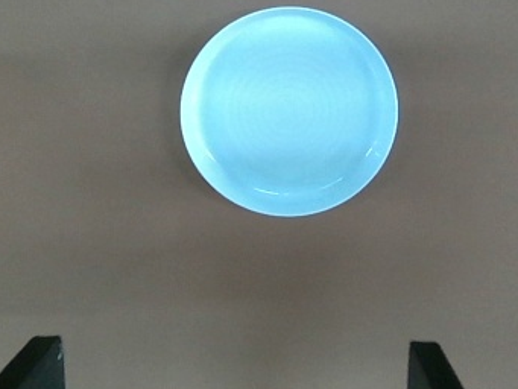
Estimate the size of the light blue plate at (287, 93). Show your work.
True size ≈ 18.4 cm
Opposite edges: (181, 110), (397, 110)
Size in the image = 397 - 181 = 216 px
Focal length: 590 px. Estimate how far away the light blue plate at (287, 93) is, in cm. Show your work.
Distance = focal length · true size / size in the image = 590 · 18.4 / 216 = 50.3 cm
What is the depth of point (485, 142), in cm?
52.9
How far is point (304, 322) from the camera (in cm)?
58.6
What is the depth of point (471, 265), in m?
0.568
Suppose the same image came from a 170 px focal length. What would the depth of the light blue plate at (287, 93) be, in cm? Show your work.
Distance = focal length · true size / size in the image = 170 · 18.4 / 216 = 14.5 cm
